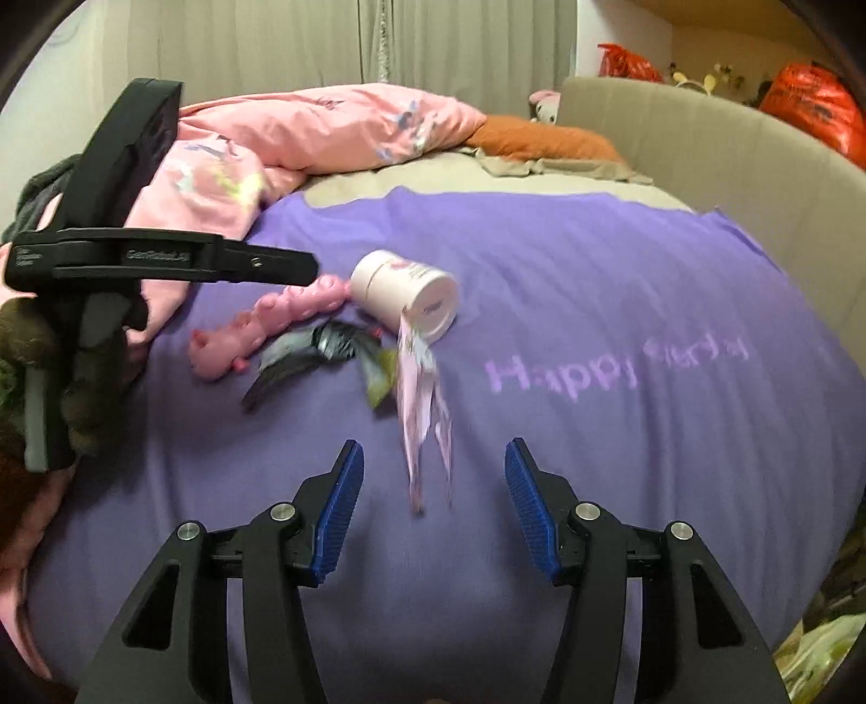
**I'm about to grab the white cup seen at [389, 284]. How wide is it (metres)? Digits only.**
0.049

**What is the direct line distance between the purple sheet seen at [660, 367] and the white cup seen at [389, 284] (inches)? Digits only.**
7.8

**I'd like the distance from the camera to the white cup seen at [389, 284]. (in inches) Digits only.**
8.5

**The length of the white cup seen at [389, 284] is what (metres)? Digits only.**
0.081

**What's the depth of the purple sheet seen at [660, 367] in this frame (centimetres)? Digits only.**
19.7

